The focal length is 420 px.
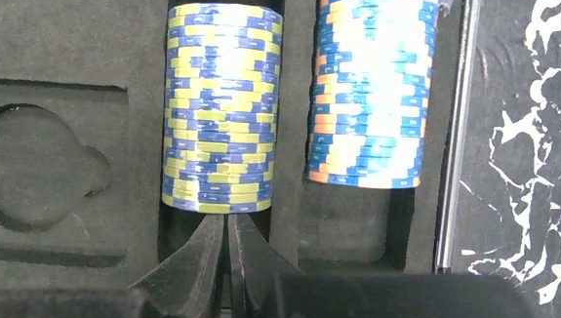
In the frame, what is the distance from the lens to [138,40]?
143mm

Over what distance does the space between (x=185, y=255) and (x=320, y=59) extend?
0.271 feet

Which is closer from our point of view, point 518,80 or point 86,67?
point 86,67

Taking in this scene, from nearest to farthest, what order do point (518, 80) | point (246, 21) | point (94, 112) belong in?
1. point (246, 21)
2. point (94, 112)
3. point (518, 80)

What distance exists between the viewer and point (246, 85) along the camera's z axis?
0.447ft

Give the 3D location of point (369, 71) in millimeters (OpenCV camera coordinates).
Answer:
(27, -27, 137)

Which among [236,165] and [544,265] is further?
[544,265]

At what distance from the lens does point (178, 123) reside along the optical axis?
13.8 centimetres

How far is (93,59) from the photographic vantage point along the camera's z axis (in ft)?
0.467

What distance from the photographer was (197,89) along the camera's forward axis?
13.4cm

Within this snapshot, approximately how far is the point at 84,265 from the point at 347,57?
0.394 feet

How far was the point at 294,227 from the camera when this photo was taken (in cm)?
15.5

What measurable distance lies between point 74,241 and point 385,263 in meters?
0.126

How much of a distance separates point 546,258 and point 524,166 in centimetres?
4.7

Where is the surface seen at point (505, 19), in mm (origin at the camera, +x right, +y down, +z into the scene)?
(103, -65, 208)

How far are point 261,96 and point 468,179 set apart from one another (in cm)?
12.5

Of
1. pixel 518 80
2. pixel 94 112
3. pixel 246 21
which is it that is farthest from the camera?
pixel 518 80

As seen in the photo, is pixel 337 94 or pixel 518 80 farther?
pixel 518 80

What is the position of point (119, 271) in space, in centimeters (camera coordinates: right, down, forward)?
(-6.0, 4.2, 15.1)

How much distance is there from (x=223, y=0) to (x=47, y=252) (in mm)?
120

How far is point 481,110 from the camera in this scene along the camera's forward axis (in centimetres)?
21.1

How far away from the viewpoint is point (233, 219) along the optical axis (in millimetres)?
135

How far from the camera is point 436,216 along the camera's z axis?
6.39 inches
